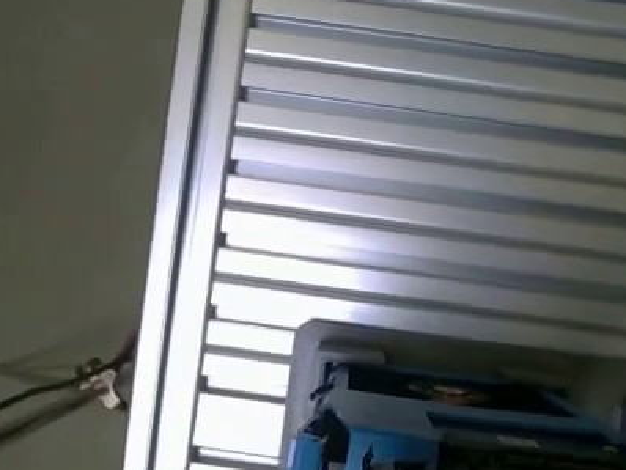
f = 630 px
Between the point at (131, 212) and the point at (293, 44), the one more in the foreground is the point at (293, 44).
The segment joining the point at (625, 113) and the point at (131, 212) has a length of 0.98 m.
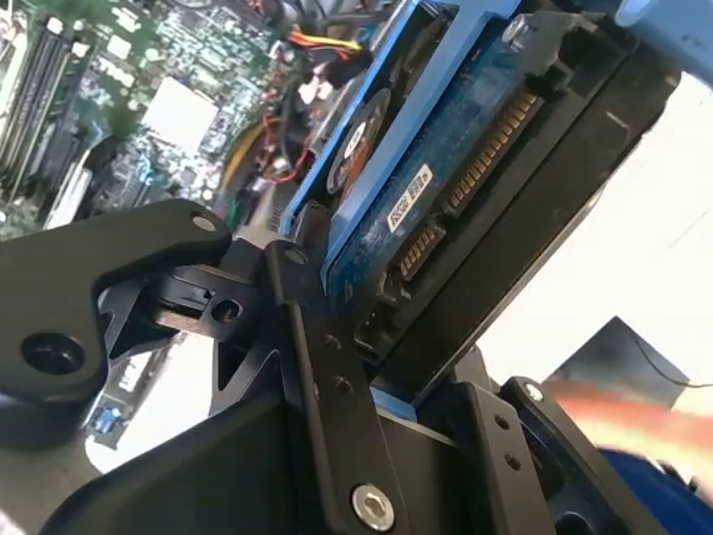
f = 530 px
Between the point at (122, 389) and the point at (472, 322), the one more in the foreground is the point at (472, 322).
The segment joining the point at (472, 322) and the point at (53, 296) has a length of 0.07 m.
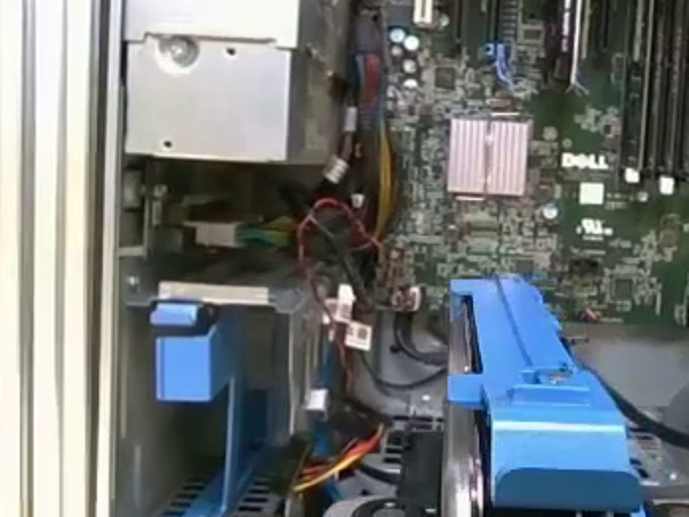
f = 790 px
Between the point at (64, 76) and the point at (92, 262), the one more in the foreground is the point at (92, 262).
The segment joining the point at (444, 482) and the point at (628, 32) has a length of 0.39 m.
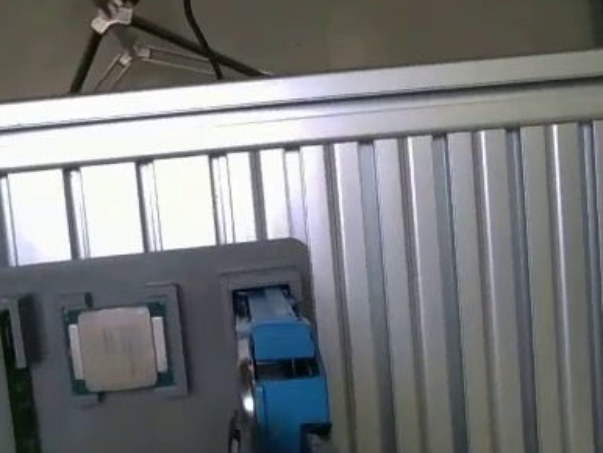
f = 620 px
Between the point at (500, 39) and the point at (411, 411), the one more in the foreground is the point at (411, 411).
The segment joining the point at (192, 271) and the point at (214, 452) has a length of 0.10 m.
